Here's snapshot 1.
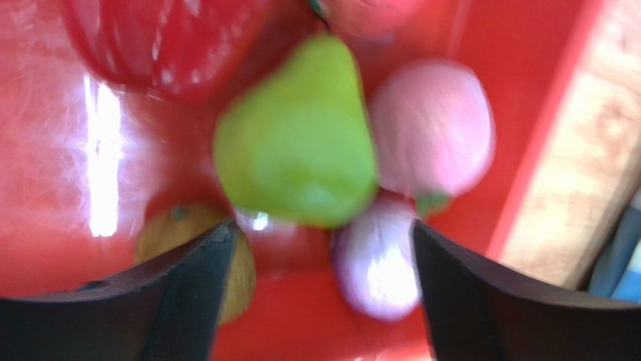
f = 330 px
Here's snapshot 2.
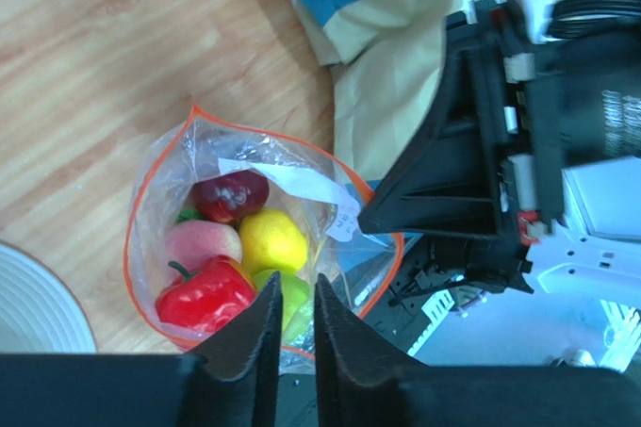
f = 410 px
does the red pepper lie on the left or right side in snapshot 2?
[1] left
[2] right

[1]

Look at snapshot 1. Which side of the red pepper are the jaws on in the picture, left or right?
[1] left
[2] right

[2]

